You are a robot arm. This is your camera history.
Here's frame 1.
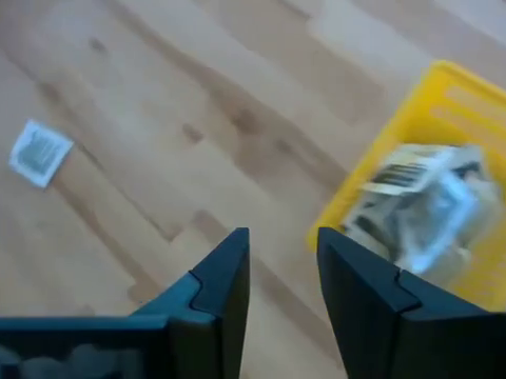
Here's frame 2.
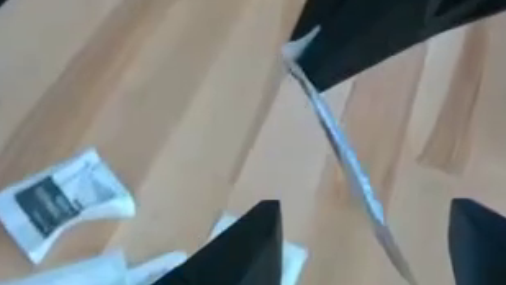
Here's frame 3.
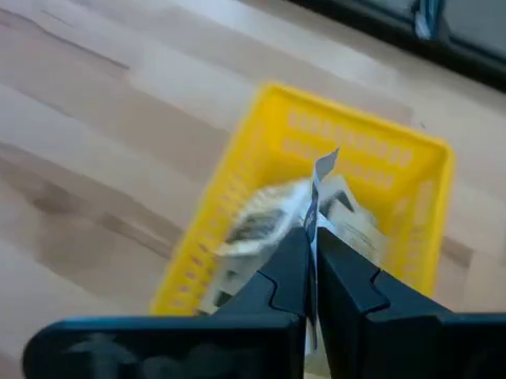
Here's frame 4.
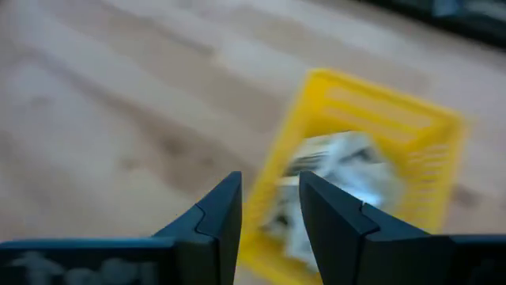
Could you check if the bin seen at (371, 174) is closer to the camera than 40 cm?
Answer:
Yes
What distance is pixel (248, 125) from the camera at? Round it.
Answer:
25 cm
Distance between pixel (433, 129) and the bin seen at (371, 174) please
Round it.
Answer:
5 cm
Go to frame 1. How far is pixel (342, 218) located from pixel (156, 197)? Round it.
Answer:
16 cm
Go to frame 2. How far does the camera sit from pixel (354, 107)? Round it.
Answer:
34 cm
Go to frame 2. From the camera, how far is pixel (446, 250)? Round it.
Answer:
29 cm
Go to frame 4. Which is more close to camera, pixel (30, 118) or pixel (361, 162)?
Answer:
Pixel (361, 162)
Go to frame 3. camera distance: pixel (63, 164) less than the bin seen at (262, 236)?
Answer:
No
